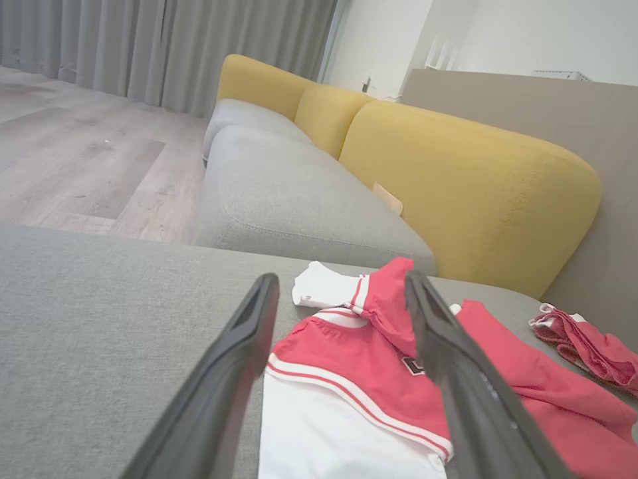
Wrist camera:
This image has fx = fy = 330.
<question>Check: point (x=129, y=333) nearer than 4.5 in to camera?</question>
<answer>no</answer>
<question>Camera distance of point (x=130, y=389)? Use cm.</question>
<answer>22 cm</answer>
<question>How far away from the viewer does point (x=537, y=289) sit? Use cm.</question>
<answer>84 cm</answer>
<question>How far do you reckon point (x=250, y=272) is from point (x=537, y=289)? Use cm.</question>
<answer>81 cm</answer>
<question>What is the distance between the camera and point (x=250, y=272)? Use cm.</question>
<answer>40 cm</answer>
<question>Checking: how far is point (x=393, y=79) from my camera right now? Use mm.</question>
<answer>1949 mm</answer>
